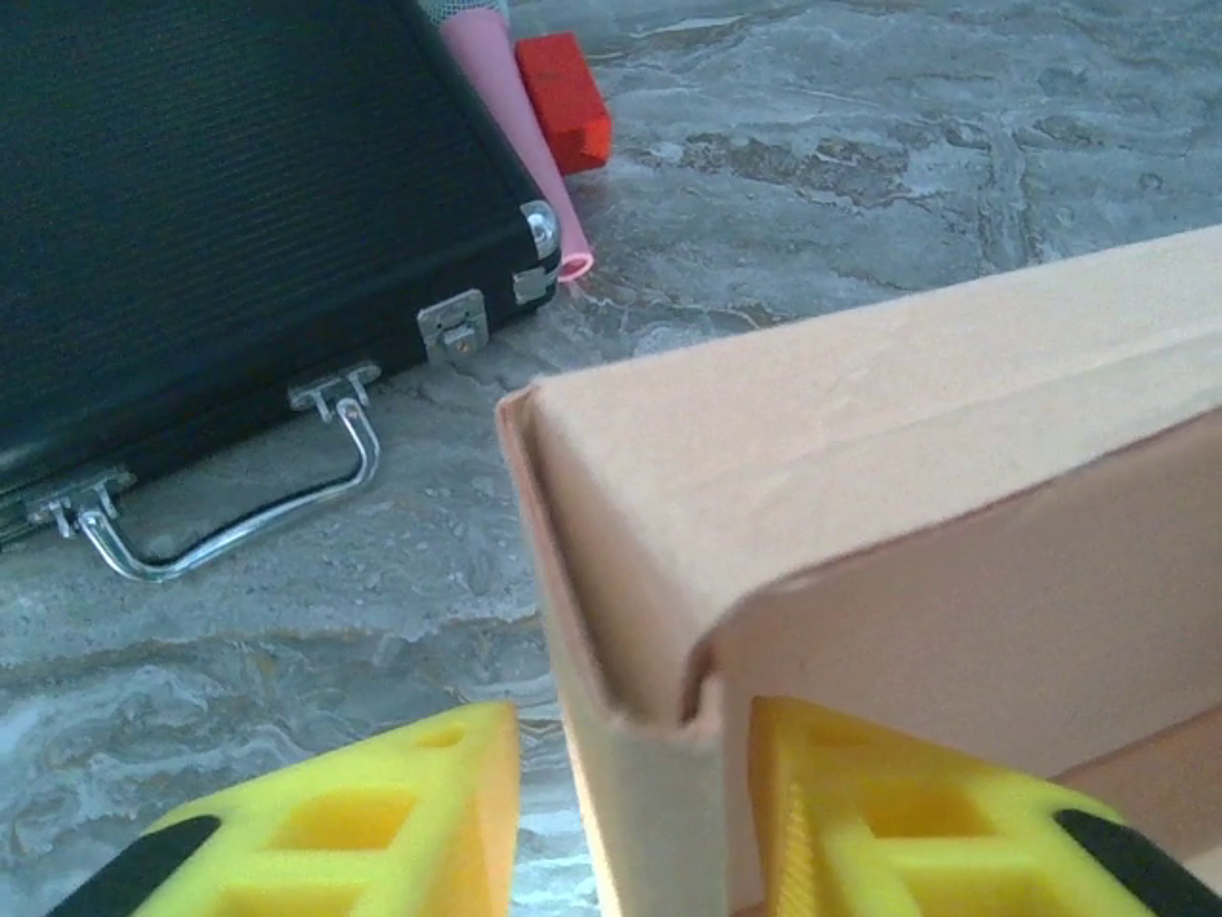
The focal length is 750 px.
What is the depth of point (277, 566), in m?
0.290
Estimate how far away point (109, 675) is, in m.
0.270
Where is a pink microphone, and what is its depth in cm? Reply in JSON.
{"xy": [472, 27], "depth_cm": 34.5}
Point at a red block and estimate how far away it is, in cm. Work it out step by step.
Location: (569, 109)
Endpoints: (539, 37), (595, 167)
Size in pixels = √((595 - 539)² + (167 - 37)²) = 142 px
Actual size ≈ 6.6 cm
Depth = focal length · actual size / size in pixels = 750 · 6.6 / 142 = 34.9 cm
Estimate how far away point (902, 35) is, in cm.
42.8
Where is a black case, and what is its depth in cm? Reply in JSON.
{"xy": [270, 209], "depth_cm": 27.1}
